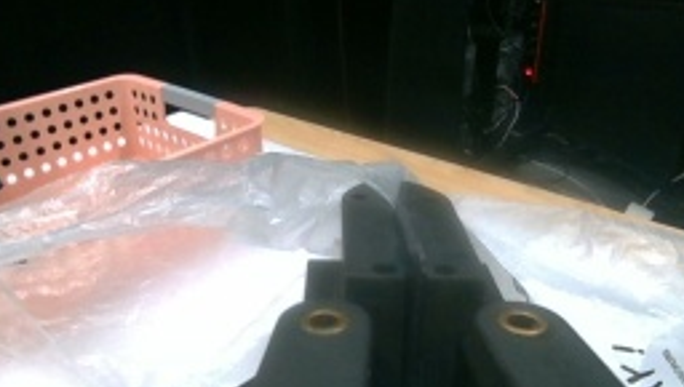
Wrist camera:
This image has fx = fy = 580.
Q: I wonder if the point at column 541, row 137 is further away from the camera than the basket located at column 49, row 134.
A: Yes.
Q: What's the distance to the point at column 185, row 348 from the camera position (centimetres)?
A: That's 32.7 cm.
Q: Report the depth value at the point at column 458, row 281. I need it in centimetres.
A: 7.8 cm, roughly.
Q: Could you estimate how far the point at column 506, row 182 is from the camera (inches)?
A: It's 20.4 in away.
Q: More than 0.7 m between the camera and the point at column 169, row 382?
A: No.
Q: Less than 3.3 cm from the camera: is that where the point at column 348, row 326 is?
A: No.
